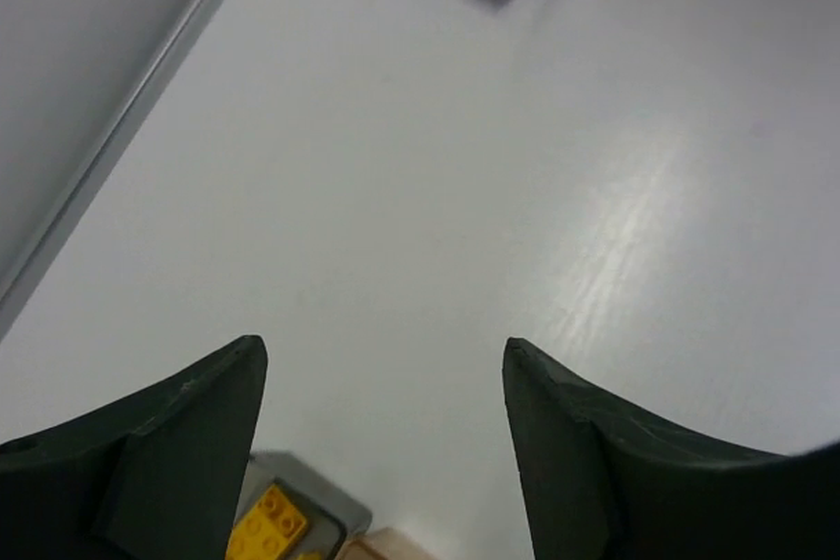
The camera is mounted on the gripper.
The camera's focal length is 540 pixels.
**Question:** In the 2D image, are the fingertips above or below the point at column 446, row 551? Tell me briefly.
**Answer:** The fingertips appear above the point at column 446, row 551 in the 2D image.

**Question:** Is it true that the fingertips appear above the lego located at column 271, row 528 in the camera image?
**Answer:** Yes.

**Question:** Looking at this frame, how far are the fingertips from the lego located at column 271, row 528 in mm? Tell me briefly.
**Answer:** I estimate 226 mm.

